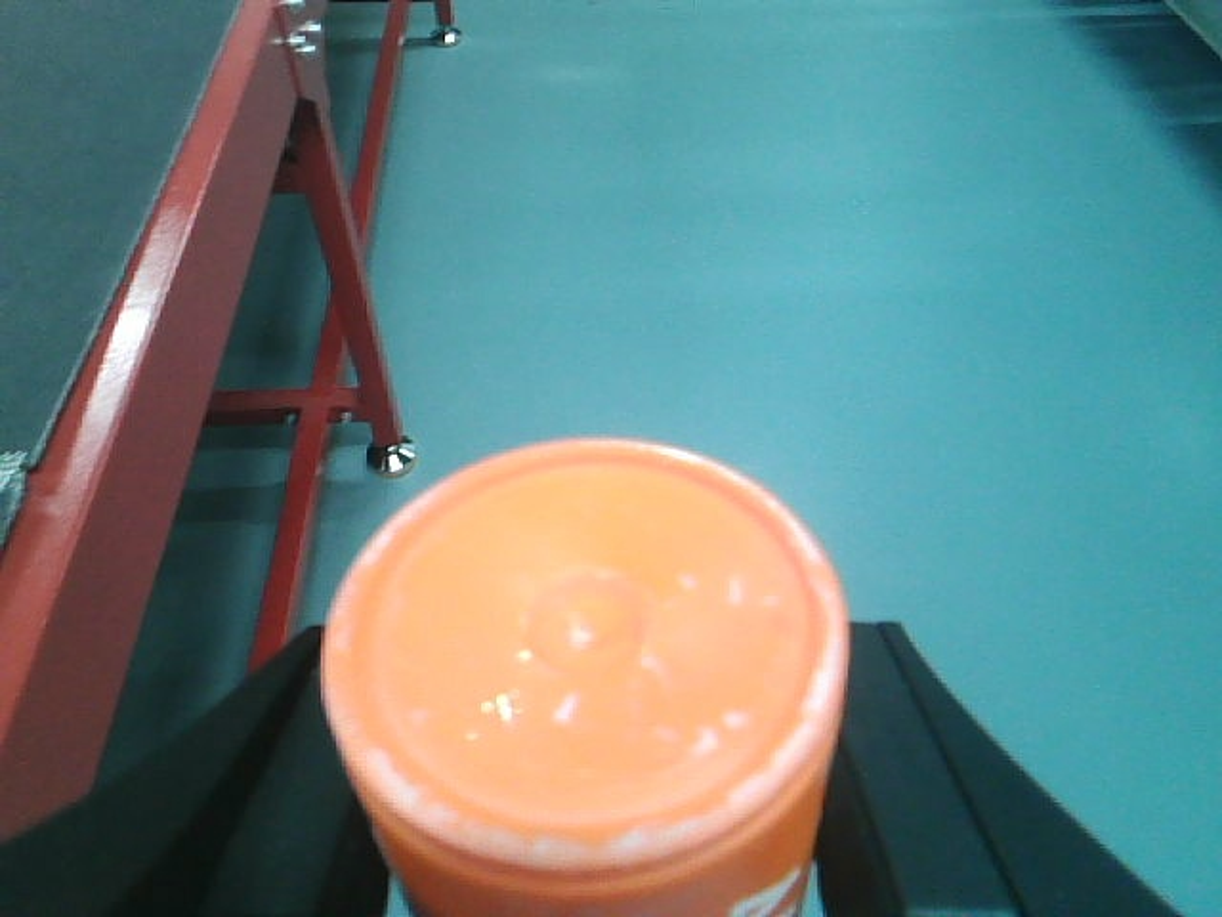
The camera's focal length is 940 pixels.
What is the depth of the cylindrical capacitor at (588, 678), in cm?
9.5
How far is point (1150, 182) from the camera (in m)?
1.955
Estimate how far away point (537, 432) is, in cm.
151.4
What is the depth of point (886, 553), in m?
1.349
